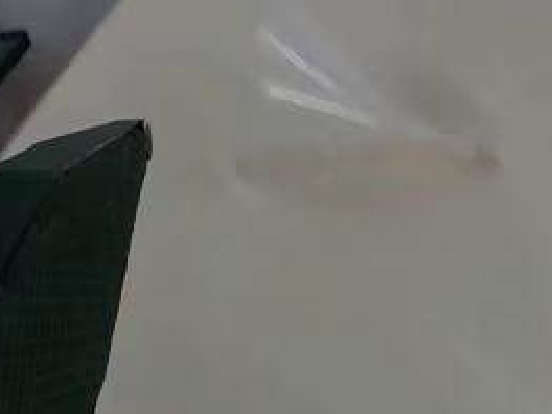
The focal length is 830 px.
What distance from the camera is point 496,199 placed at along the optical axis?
23.6cm

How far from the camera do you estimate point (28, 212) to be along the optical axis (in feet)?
0.243

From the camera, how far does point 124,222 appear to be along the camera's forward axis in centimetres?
9.6

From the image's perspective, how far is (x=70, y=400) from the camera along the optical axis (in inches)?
3.17

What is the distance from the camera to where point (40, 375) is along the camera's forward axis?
7.4 cm

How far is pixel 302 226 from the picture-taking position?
240 millimetres

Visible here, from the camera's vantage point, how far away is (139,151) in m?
0.108

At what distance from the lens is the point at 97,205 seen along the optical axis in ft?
0.285
